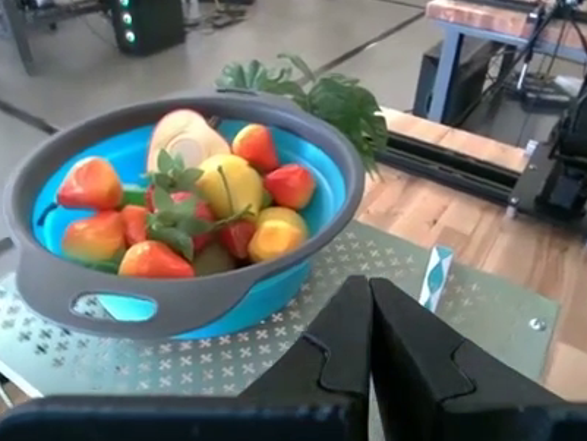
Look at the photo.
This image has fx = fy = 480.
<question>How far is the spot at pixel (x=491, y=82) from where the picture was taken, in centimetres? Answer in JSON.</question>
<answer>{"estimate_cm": 254.5}</answer>
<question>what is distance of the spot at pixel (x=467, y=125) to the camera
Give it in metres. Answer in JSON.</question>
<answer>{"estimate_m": 2.250}</answer>
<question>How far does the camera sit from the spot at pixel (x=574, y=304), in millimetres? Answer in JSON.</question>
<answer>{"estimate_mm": 503}</answer>
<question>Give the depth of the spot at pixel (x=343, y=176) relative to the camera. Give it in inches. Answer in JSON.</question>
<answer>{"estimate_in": 11.7}</answer>
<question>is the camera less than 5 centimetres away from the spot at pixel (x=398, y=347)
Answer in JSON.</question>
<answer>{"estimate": false}</answer>
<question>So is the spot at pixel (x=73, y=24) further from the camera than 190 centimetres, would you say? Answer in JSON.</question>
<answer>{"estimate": true}</answer>
